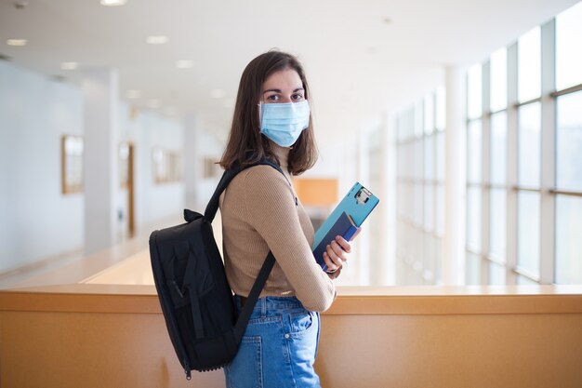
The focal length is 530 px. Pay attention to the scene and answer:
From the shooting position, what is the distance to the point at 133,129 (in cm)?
1590

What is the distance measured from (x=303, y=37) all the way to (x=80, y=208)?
24.5ft

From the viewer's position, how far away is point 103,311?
92.0 inches

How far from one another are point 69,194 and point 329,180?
1783cm

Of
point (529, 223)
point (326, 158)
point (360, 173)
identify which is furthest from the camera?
point (326, 158)

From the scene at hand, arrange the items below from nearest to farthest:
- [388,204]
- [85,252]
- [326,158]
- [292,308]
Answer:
[292,308] < [85,252] < [388,204] < [326,158]

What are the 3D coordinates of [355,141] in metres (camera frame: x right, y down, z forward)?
(3.53, -2.85, 29.17)

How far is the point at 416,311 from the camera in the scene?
2.29 metres

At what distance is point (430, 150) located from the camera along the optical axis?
13039 mm

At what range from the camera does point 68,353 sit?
235 centimetres

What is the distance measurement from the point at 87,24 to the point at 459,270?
676 cm

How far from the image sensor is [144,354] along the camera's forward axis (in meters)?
2.34

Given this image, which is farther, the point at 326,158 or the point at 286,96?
the point at 326,158

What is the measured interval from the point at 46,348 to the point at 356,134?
917 inches

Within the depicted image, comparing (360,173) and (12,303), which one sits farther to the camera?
(360,173)

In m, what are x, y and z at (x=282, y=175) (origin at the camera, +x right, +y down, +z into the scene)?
(-0.02, -0.05, 1.48)

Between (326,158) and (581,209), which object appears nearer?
(581,209)

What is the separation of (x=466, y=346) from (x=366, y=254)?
23.1 metres

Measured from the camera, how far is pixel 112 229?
9.37m

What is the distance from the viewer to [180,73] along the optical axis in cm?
997

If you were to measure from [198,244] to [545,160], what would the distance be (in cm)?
617

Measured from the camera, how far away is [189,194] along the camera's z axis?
52.9 ft

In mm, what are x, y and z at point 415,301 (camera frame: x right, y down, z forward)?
(532, 458, 2287)
